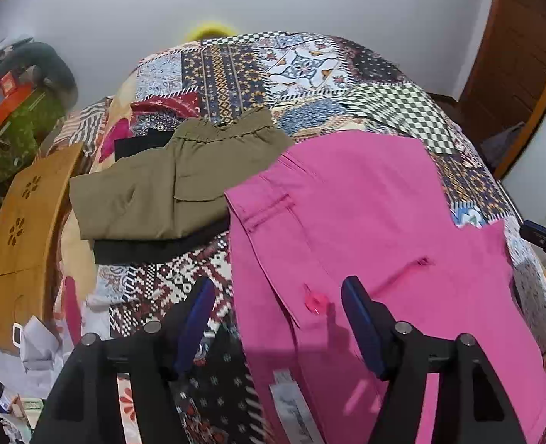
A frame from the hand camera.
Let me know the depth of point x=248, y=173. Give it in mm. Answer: 291 mm
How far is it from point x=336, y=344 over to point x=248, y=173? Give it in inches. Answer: 8.7 in
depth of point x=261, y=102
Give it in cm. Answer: 46.2 cm
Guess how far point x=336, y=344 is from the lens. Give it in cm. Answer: 13.4 cm
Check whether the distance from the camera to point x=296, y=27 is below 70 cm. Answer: nope
